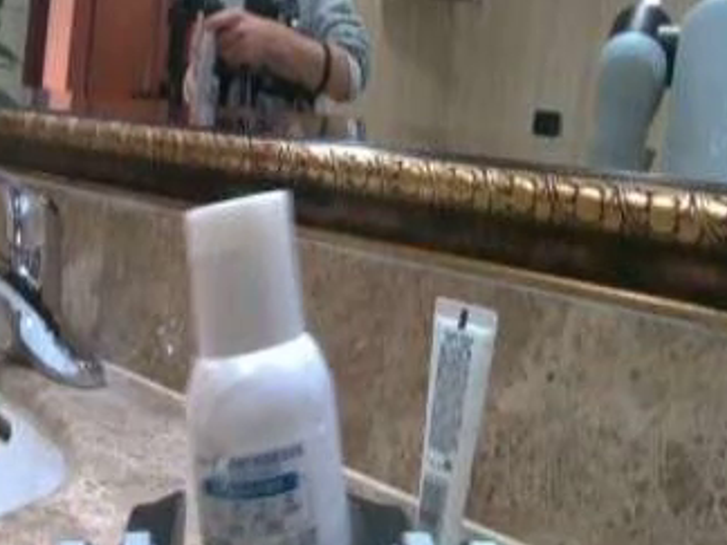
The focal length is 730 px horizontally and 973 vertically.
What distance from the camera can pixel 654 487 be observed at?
0.453 m

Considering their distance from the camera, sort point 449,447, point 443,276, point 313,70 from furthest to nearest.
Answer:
point 313,70, point 443,276, point 449,447

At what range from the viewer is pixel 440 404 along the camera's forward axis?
375 millimetres

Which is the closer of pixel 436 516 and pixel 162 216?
pixel 436 516

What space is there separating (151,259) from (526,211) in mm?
342

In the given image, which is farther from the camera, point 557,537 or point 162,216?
point 162,216

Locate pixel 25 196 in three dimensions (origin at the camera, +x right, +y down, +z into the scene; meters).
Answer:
(-0.294, -0.050, 0.598)

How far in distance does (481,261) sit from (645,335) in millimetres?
103

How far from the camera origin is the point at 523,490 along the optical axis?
0.487 m

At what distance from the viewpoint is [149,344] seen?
2.142 feet

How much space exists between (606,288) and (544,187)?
58mm

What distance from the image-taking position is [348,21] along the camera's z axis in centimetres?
172.2

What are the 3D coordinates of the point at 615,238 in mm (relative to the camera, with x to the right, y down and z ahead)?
(144, -14, 462)

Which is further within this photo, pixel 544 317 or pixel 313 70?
pixel 313 70

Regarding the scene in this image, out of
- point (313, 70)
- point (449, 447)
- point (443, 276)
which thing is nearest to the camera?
point (449, 447)

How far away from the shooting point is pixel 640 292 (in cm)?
46.4

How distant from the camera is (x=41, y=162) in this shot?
742 mm

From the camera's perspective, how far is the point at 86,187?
2.337 ft

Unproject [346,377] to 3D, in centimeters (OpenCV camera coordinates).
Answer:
(-1.5, 6.0, 55.3)

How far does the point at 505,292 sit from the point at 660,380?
97mm

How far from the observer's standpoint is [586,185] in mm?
466

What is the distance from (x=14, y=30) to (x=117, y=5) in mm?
930

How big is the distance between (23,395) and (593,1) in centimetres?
280.7
